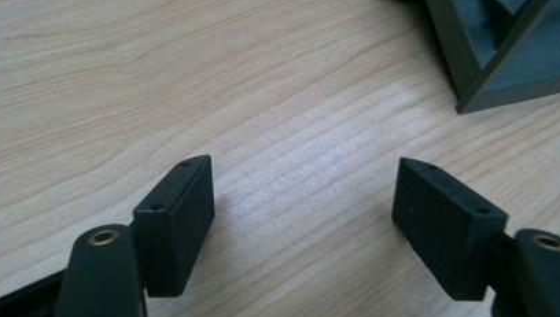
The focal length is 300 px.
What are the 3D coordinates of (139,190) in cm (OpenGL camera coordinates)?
(-5.2, -1.2, -10.8)

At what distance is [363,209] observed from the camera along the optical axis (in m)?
0.107

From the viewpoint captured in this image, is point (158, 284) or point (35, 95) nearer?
point (158, 284)

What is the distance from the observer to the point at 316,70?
14.1 cm

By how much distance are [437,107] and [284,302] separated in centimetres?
10.4

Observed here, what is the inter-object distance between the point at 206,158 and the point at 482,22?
4.83 inches

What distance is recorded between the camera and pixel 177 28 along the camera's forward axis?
6.08 inches

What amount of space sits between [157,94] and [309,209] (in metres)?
0.084

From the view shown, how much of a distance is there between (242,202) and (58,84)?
104mm

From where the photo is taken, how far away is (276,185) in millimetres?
111

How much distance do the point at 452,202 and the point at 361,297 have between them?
4.4 cm

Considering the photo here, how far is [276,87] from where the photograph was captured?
0.135m

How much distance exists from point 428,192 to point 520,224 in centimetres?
6.0

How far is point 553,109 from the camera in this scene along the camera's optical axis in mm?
133

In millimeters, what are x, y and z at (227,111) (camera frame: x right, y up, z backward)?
(-23, 20, -127)

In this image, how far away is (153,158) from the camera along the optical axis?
115mm

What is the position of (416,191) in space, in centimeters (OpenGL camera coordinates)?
(3.6, -0.9, -8.0)

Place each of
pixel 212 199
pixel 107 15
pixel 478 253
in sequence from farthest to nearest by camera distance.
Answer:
1. pixel 107 15
2. pixel 212 199
3. pixel 478 253

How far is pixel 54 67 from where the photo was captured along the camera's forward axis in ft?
0.452

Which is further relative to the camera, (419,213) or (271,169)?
(271,169)

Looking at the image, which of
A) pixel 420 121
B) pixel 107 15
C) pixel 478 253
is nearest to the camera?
pixel 478 253

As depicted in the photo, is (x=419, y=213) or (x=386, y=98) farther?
(x=386, y=98)

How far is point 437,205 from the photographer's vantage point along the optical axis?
0.072 metres
